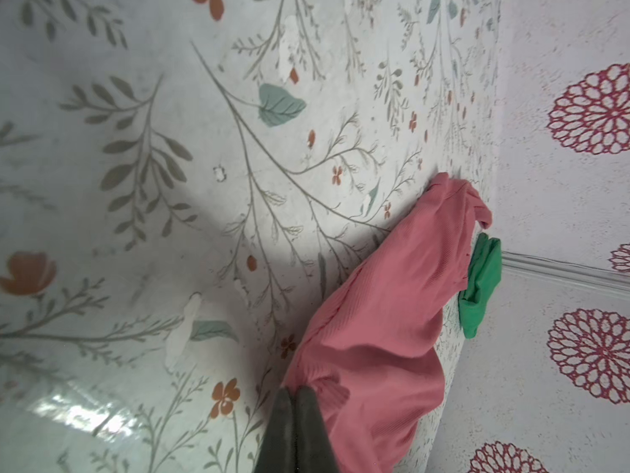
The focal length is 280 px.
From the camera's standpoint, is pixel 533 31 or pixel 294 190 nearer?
pixel 294 190

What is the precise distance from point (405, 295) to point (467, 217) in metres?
0.161

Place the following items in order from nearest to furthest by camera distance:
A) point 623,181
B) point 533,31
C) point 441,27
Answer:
point 441,27, point 533,31, point 623,181

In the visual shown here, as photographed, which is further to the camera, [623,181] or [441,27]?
[623,181]

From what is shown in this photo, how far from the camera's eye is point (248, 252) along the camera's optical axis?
5.24 inches

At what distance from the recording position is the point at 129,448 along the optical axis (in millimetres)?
103

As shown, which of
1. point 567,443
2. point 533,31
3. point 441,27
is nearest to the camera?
point 441,27

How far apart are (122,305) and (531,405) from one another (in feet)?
3.055

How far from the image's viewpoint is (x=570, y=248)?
2.571ft

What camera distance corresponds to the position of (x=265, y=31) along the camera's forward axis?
12.0 cm

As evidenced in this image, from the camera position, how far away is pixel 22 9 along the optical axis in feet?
0.211

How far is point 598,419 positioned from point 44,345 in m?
0.980

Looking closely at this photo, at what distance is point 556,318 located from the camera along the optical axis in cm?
79.3

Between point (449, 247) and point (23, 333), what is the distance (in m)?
0.345

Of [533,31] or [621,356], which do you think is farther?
[621,356]

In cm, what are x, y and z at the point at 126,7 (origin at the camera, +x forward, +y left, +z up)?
(8.0, 5.5, 6.3)

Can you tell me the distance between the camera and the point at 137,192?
0.091m

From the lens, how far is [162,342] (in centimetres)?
10.7

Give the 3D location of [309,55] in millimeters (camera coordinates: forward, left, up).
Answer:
(143, 3, 84)

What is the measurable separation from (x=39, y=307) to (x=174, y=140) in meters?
0.062

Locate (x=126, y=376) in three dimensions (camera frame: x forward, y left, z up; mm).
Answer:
(98, 68, -47)

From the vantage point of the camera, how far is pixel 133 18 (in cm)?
8.2
